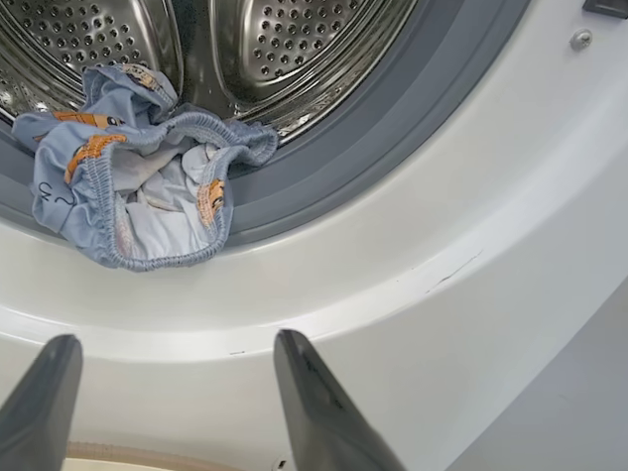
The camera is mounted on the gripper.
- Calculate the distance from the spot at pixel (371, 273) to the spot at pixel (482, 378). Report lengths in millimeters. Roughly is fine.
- 137 millimetres
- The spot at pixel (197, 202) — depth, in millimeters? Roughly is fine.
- 273 millimetres
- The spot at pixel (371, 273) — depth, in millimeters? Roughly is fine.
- 324 millimetres
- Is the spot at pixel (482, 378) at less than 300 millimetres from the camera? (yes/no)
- no
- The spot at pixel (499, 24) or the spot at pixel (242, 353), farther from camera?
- the spot at pixel (242, 353)
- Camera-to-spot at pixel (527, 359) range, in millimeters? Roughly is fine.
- 384 millimetres
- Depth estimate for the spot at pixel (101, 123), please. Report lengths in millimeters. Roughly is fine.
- 313 millimetres
